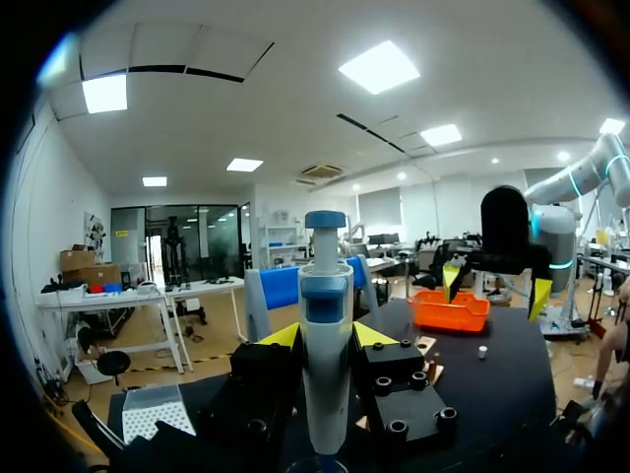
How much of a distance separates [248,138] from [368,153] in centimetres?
214.2

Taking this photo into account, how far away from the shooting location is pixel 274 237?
16.527 ft

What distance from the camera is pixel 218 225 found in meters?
5.37

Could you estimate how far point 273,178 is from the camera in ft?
15.22

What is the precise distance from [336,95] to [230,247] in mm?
5013

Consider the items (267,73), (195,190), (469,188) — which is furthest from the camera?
(195,190)

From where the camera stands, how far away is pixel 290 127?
2.49 m

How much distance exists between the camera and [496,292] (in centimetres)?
195.1

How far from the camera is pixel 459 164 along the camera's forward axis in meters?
3.51

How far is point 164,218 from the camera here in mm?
4340

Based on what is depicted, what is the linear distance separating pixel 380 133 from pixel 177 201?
5.16 meters

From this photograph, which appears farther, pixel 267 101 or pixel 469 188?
pixel 469 188

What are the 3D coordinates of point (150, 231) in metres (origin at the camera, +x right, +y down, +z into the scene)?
(-4.607, -0.417, 4.046)

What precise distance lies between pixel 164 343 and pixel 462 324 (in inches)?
96.23

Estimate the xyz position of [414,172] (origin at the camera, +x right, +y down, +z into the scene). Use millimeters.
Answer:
(2060, -1707, 4310)

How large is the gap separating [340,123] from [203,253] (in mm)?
4766

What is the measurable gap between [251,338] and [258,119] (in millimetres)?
2630

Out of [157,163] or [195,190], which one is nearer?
[157,163]

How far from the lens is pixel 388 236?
18.876ft

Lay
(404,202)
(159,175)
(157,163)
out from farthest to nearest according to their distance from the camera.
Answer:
(404,202) → (159,175) → (157,163)

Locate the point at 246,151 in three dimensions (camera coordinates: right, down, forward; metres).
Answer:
(-1.311, -1.587, 3.038)

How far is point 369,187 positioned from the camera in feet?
18.43
